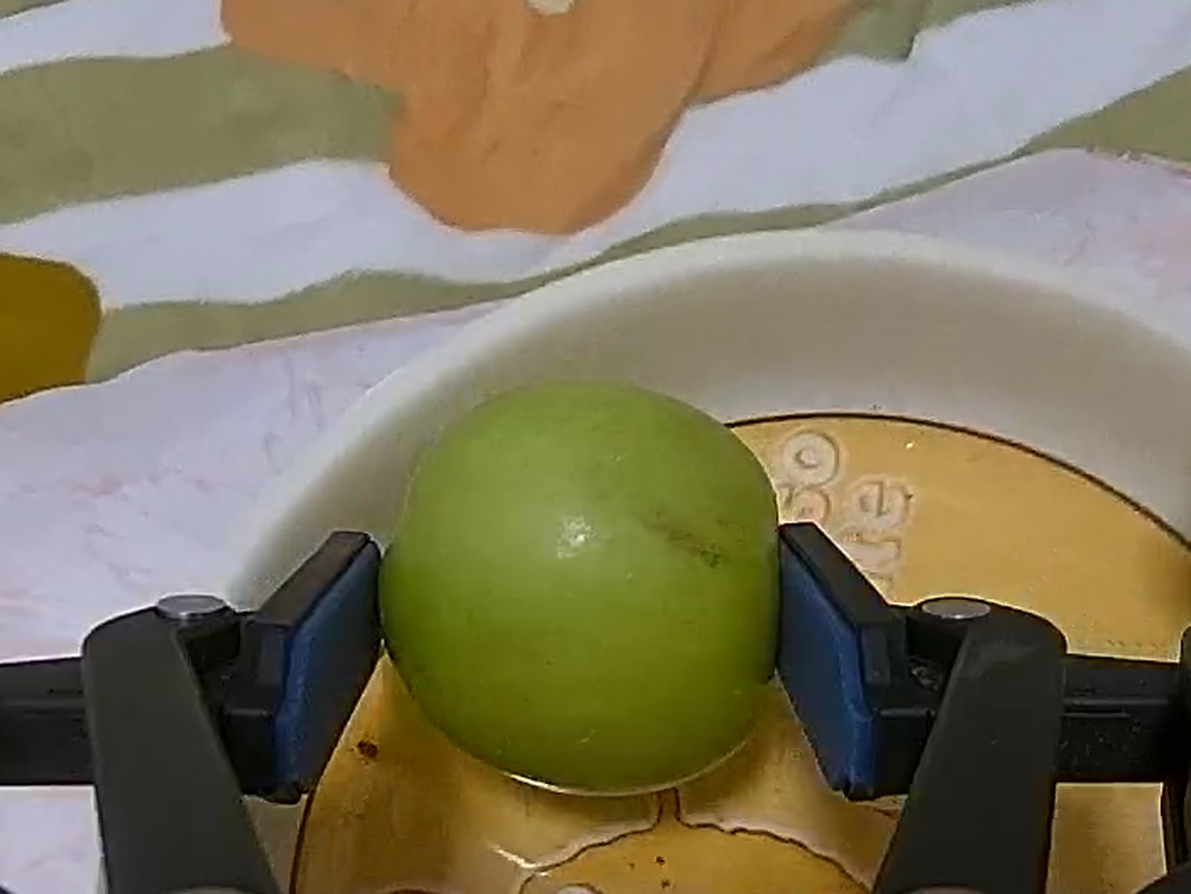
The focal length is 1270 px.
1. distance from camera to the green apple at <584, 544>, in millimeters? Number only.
131
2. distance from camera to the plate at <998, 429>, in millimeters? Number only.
200
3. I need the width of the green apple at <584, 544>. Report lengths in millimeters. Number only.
45
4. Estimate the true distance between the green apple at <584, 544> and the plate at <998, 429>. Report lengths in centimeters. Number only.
9.8
